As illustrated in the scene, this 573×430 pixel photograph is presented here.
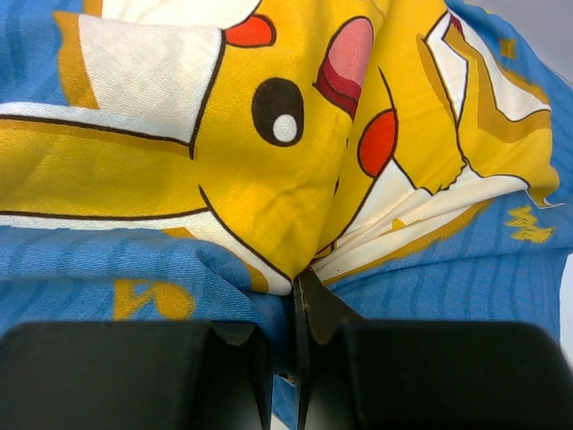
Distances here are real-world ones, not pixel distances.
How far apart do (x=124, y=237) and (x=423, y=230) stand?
0.12m

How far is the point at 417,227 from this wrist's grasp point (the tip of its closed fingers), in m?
0.06

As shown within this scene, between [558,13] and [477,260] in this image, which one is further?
[558,13]

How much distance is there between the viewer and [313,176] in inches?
4.25

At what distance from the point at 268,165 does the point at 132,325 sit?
7.3 centimetres

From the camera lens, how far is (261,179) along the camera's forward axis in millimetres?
103

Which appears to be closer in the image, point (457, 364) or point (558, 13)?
point (457, 364)

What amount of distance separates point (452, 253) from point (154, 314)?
13.1 cm

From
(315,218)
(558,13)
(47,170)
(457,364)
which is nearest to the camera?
(457,364)

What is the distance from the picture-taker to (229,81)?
95 millimetres

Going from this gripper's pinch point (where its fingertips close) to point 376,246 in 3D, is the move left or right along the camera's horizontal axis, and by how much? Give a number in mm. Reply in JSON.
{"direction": "right", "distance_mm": 38}

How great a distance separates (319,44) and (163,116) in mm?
55

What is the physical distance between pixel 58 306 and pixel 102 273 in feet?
0.05

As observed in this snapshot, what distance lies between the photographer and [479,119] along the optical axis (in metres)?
0.17

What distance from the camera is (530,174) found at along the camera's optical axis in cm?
17.7

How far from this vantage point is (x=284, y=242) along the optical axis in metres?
0.10

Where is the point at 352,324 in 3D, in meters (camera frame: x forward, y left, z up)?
(0.038, -0.008, -0.012)

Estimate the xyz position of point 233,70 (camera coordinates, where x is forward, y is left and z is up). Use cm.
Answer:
(9.5, 1.4, 3.9)

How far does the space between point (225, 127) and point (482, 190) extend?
13.2 centimetres

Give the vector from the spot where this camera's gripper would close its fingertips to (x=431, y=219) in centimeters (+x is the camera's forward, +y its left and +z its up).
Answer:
(0.7, -6.6, 1.8)

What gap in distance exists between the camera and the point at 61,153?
0.275 ft

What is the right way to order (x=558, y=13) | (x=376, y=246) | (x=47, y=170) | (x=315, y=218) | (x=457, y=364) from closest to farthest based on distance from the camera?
(x=457, y=364) → (x=47, y=170) → (x=315, y=218) → (x=376, y=246) → (x=558, y=13)

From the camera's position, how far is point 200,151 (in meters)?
0.10

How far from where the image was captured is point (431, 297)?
15.4 centimetres

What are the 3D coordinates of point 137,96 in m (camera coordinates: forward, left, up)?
(0.086, 0.036, 0.029)

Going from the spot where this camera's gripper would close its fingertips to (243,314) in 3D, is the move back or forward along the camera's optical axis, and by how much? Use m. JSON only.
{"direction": "back", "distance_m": 0.063}

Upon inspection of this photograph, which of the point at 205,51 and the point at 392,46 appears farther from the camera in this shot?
the point at 392,46
